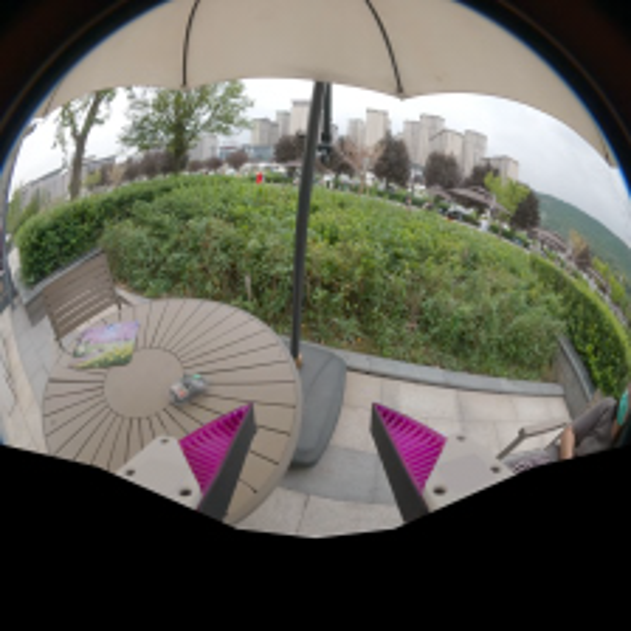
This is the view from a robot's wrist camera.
<question>Quick check: how far is the round wooden slatted table at (142, 409) from point (243, 316), in centimeters? Number only.</question>
<answer>45.7</answer>
<question>How much farther from the viewer is point (336, 494) than the round wooden slatted table at (142, 409), in centimeters? Number only.</question>
<answer>58.3</answer>
<question>Which is the more distant of point (367, 480) and point (246, 283)?</question>
<answer>point (246, 283)</answer>
<question>What distance separates point (150, 347) from the camera, in centimeters? Number only.</question>
<answer>60.8</answer>
<question>What's nearer the camera in this picture, point (342, 469) or point (333, 373)?</question>
<answer>point (342, 469)</answer>
